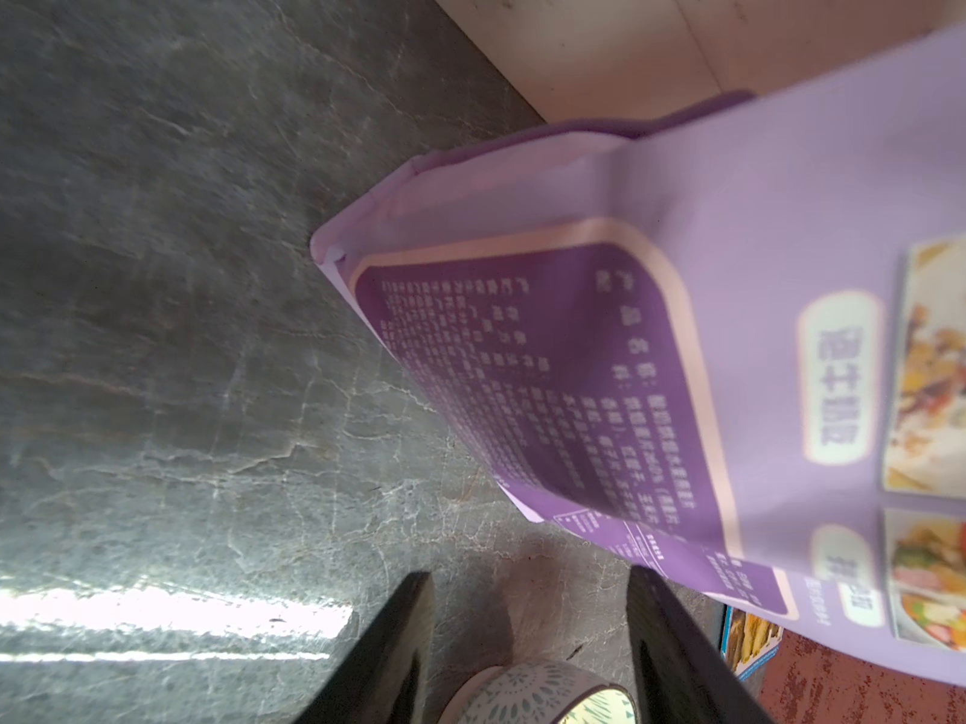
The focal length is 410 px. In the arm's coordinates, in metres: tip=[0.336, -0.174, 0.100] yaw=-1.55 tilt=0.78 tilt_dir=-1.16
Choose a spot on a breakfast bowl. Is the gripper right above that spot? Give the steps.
Breakfast bowl: at (520, 692)
Where the gripper would land: (379, 463)
Offset right in the picture ≈ 0.037 m
Offset up in the picture ≈ -0.096 m
Picture right, in the arm's axes = (cos(yaw), sin(yaw)) = (cos(-1.55), sin(-1.55)) = (0.021, -1.000)
Picture up, in the arm's axes = (-sin(yaw), cos(yaw)) = (1.000, 0.021)
Move = offset right * picture right + offset up * picture up = 0.037 * (0.021, -1.000) + (-0.096) * (1.000, 0.021) = (-0.095, -0.039) m
New position = tip + move = (0.336, -0.174) + (-0.095, -0.039) = (0.241, -0.213) m
Distance to move = sqrt((-0.095)^2 + (-0.039)^2) = 0.103 m
Lined up (within 0.02 m)? 0.103 >= 0.02, so no
